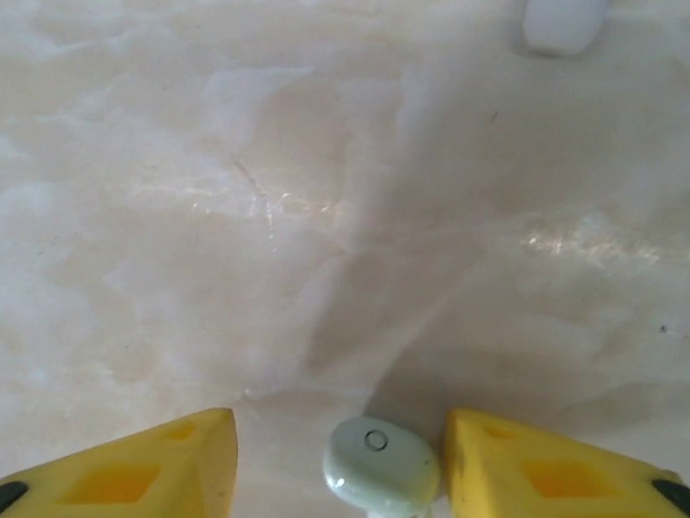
is the surface at (180, 287) nearer to camera compared to the lilac earbud located at (571, 0)
True or false?
Answer:
false
Need depth of the surface at (366, 444) from the camera.
Answer:
Looks like 9.2 centimetres.
Distance of the surface at (47, 167) from the lens?
Answer:
Approximately 10.1 centimetres.
Quick one: depth of the surface at (464, 80)?
Answer:
The camera is 8.6 centimetres from the surface at (464, 80).
If you stretched a string from the lilac earbud located at (571, 0) straight to the surface at (586, 72), how long would it be?
Answer:
It's about 1.4 centimetres.
